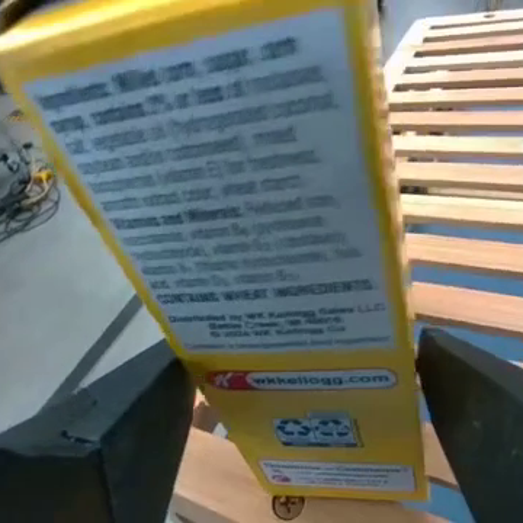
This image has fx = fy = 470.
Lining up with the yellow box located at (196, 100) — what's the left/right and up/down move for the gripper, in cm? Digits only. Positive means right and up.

[-1.8, +5.5]

